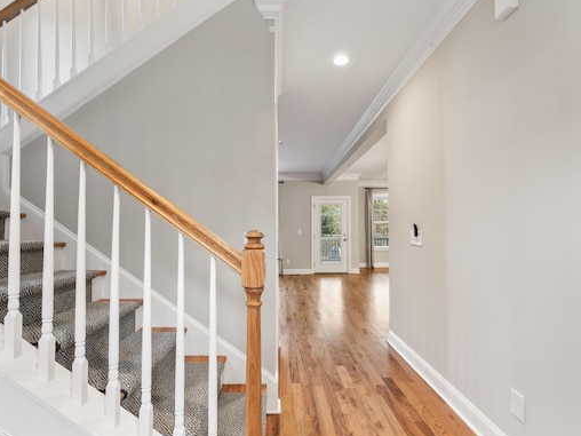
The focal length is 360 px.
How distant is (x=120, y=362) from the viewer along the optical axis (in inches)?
66.9

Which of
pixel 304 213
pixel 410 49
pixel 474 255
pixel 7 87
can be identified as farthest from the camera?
pixel 304 213

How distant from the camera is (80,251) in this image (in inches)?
49.9

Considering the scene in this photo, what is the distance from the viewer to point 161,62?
2388 mm

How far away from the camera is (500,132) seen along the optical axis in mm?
1851

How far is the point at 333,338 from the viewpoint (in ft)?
12.4

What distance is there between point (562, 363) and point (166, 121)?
2.46 metres

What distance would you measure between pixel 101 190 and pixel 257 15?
1.56m

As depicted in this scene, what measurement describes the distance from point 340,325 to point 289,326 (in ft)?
1.97

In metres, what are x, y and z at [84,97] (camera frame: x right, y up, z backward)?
(-1.37, 0.79, -2.38)

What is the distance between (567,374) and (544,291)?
1.10ft

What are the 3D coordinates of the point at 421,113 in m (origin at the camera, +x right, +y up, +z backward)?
(1.02, 0.81, -2.82)

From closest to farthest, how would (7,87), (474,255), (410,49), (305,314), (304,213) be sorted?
(7,87) < (474,255) < (410,49) < (305,314) < (304,213)

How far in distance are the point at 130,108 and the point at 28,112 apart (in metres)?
1.19

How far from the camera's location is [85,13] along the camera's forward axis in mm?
2956

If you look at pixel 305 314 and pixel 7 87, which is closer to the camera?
pixel 7 87

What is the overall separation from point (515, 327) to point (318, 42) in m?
2.24

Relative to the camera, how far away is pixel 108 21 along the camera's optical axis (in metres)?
2.49

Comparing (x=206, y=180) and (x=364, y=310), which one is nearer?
(x=206, y=180)

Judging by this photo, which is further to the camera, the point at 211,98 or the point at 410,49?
the point at 410,49

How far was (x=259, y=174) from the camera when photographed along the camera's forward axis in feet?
7.61

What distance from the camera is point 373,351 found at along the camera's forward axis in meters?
3.36

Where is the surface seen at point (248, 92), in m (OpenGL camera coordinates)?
(-0.27, 0.82, -2.34)
